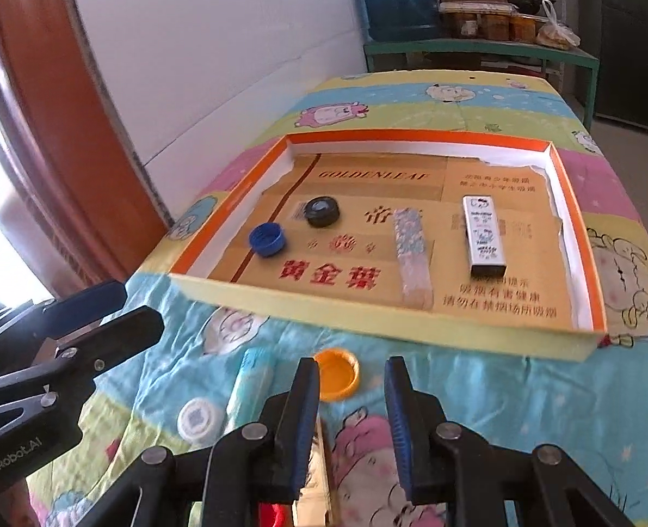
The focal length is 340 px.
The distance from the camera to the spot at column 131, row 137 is 0.303 m.
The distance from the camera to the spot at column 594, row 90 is 0.731 m.
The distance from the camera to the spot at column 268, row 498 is 0.065 m.
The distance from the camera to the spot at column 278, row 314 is 0.224 m.
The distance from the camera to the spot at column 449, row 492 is 0.060 m.
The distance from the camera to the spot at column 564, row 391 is 0.142 m.
